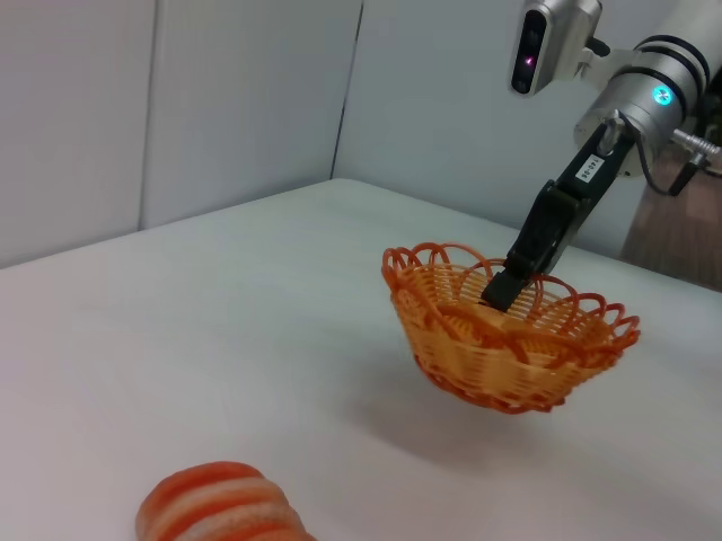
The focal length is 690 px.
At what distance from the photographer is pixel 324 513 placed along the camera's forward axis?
0.315 meters

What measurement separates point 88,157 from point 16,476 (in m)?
0.271

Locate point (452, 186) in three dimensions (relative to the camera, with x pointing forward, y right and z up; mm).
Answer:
(852, 123, 108)

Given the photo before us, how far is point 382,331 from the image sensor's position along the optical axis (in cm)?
49.9

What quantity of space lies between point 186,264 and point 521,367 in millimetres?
309

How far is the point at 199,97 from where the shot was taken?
59.1cm

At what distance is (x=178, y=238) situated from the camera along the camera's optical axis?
59.1 cm

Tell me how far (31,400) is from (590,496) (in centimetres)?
29.2

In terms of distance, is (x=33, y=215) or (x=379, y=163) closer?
(x=33, y=215)

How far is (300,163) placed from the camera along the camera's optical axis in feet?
2.644

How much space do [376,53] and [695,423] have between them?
1.824ft

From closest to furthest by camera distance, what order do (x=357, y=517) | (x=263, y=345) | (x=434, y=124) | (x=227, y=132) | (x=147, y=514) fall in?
(x=147, y=514) < (x=357, y=517) < (x=263, y=345) < (x=227, y=132) < (x=434, y=124)

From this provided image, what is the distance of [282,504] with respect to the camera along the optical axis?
26.1cm

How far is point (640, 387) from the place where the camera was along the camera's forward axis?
1.646 feet

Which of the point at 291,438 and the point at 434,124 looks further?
the point at 434,124

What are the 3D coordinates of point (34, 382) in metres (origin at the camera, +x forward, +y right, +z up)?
(0.362, -0.166, -0.057)

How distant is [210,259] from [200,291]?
63 millimetres

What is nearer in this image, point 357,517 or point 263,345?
point 357,517

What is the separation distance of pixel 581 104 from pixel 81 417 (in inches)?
24.82

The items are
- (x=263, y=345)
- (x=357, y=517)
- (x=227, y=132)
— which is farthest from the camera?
(x=227, y=132)

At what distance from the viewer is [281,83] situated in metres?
0.704

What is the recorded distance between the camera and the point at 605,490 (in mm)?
375

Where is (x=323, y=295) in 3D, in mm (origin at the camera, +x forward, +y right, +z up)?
(538, -24, -18)
